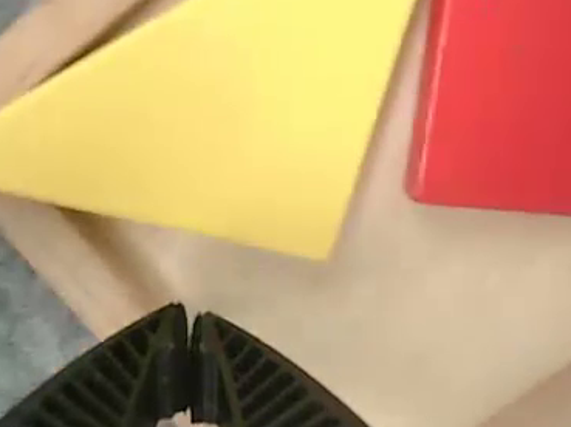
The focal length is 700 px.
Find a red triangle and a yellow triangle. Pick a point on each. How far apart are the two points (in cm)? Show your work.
Red triangle: at (553, 64), depth ≈ 12.0 cm
Yellow triangle: at (214, 110), depth ≈ 11.8 cm
Gap across the image ≈ 5.8 cm
Depth gap = 12.0 − 11.8 = 0.2 cm
Total distance = √(gap across the image² + depth gap²) = √(5.8² + 0.2²) = 5.8 cm
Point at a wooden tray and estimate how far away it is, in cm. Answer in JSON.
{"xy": [50, 242], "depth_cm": 12.5}
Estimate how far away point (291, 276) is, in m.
0.134
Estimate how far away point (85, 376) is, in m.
0.103
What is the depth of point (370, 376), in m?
0.140
